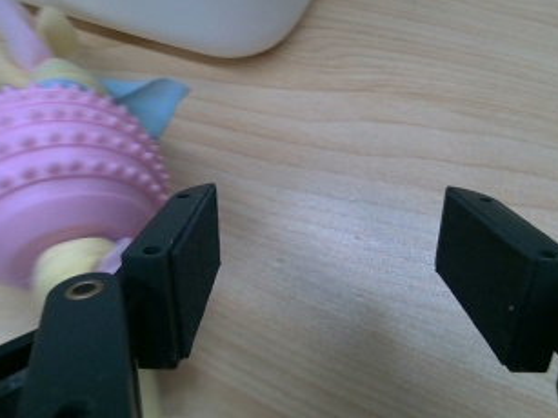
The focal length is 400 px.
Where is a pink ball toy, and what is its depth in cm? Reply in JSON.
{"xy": [49, 177], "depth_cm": 8.9}
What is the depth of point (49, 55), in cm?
13.0
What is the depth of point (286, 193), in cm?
14.6
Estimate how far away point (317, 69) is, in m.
0.174
